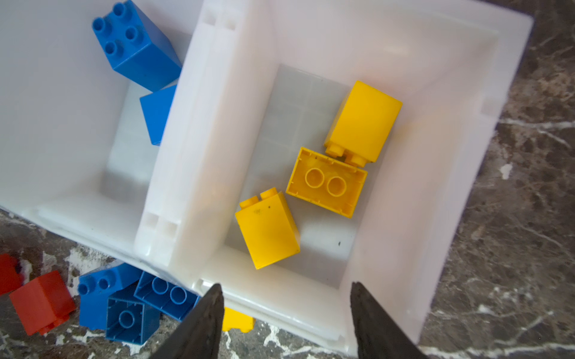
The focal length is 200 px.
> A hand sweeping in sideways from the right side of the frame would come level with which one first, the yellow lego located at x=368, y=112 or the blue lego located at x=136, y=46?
the yellow lego
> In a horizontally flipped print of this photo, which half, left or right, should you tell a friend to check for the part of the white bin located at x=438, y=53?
left
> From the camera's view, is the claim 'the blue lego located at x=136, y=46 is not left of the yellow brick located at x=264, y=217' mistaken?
yes
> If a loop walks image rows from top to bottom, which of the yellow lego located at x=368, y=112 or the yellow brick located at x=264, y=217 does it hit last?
the yellow brick
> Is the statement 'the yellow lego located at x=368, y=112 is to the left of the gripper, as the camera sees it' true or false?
false
